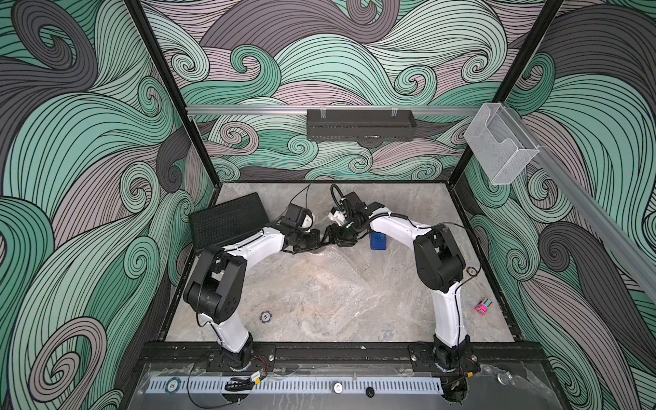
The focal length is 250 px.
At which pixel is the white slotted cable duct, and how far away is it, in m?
(153, 385), 0.706 m
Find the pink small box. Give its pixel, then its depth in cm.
(482, 308), 82.1 cm
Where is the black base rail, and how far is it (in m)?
(206, 354), 0.749 m
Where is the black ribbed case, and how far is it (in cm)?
(211, 228), 99.6 cm
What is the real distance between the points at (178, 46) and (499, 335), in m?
1.396
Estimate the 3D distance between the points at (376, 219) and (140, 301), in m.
0.760
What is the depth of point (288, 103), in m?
0.977
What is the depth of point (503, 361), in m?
0.748
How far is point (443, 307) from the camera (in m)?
0.589
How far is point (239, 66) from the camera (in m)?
0.865
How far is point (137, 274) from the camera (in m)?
0.754
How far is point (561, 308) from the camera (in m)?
0.711
